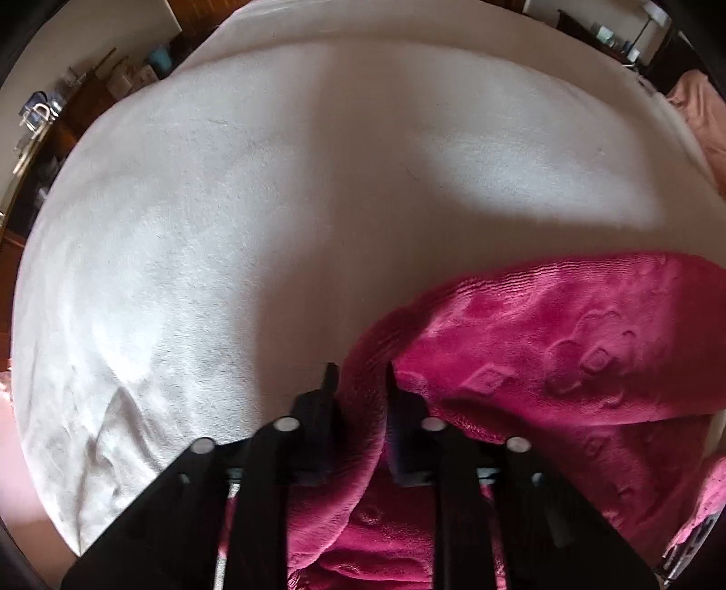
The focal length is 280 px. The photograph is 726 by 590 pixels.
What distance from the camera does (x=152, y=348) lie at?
0.152 m

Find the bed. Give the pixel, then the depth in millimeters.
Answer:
(237, 218), 147 millimeters

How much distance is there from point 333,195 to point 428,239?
56 mm

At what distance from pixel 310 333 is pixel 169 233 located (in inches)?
4.49

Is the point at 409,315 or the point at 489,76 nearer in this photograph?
the point at 409,315

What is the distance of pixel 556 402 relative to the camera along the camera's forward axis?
0.408ft

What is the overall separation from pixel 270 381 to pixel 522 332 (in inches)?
5.50

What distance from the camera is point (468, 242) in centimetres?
13.9

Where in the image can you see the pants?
[566,344]

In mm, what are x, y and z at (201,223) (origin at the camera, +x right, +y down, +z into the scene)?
(-96, -46, 147)

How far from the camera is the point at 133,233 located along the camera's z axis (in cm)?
14.8

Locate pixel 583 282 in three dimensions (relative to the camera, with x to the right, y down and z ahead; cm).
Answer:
(12.8, -0.9, 12.3)

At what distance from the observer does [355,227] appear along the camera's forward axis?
0.143m

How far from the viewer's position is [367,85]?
0.154 m

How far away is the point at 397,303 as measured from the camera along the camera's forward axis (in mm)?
141

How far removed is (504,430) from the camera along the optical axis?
0.124m

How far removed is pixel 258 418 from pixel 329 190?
0.136 m
